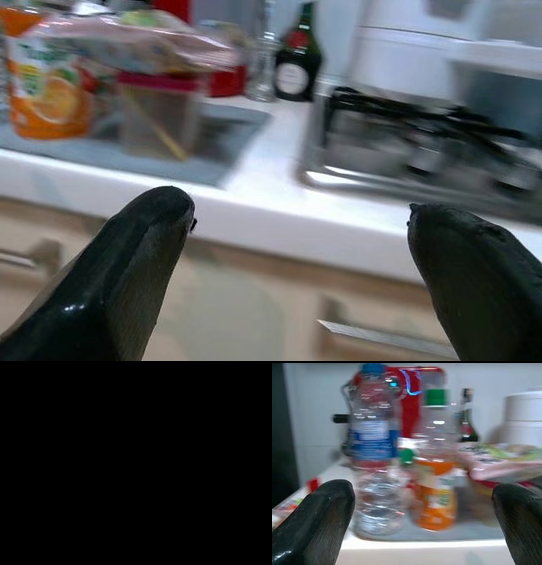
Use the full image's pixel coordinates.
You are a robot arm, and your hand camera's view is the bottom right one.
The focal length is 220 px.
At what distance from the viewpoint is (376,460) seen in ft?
0.849

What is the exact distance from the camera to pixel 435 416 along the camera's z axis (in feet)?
0.868

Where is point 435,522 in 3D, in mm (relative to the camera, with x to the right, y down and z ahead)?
(37, 76, 283)

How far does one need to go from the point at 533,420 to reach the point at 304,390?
0.767 meters

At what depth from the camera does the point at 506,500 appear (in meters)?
0.086

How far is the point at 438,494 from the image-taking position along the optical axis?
276 millimetres

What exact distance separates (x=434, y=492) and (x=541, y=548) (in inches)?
8.29

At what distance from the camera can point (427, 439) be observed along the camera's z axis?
0.872ft

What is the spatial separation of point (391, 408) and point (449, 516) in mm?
158

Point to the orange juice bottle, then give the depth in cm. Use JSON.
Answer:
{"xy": [434, 474], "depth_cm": 27.1}

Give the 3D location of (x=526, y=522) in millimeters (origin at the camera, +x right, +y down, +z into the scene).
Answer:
(40, 20, 73)

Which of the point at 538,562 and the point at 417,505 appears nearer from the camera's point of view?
the point at 538,562

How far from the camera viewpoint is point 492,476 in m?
0.257

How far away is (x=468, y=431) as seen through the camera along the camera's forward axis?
0.687 m

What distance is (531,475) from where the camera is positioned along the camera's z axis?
0.896ft

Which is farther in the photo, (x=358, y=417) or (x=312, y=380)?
(x=312, y=380)

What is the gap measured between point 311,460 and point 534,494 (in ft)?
2.801

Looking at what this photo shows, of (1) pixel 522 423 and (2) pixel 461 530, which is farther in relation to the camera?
(1) pixel 522 423
